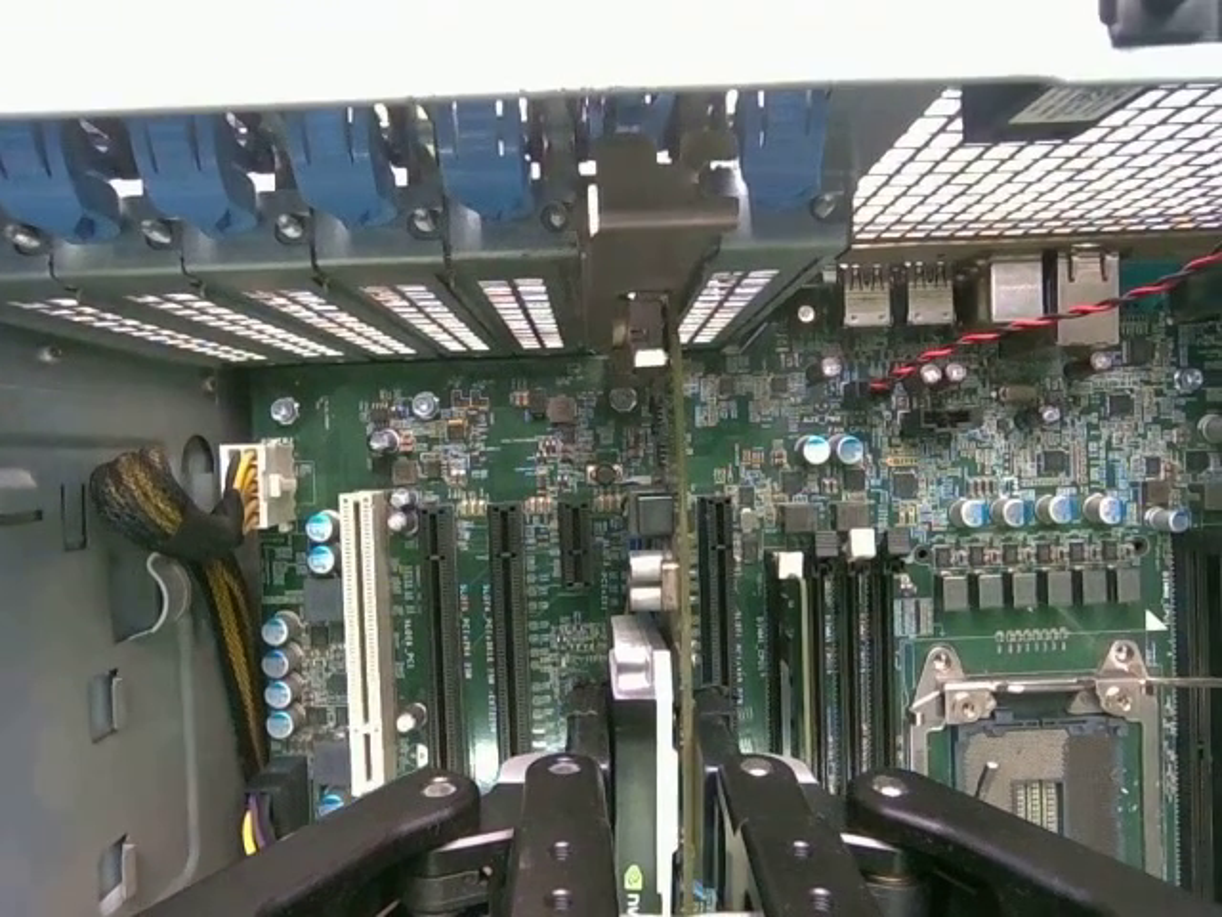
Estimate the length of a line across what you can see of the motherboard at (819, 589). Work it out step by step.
Real size ~ 27.4 cm
Opposite edges: (262, 589), (1173, 589)
Size in the image = 1173 - 262 = 911 px
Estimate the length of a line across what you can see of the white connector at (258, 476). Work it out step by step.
Real size ~ 2.2 cm
Opposite edges: (255, 445), (263, 528)
Size in the image = sqrt((263 - 255)**2 + (528 - 445)**2) = 83 px
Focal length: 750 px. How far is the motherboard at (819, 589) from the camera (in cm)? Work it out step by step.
Distance = focal length * real size / size in the image = 750 * 27.4 / 911 = 22.6 cm
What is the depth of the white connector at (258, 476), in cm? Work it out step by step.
Distance = focal length * real size / size in the image = 750 * 2.2 / 83 = 19.9 cm
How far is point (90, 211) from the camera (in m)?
0.105
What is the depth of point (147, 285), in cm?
12.0
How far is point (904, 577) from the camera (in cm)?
22.4
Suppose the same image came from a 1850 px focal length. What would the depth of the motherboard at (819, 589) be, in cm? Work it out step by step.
Distance = focal length * real size / size in the image = 1850 * 27.4 / 911 = 55.6 cm
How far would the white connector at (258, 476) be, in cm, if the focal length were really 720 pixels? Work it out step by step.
Distance = focal length * real size / size in the image = 720 * 2.2 / 83 = 19.1 cm
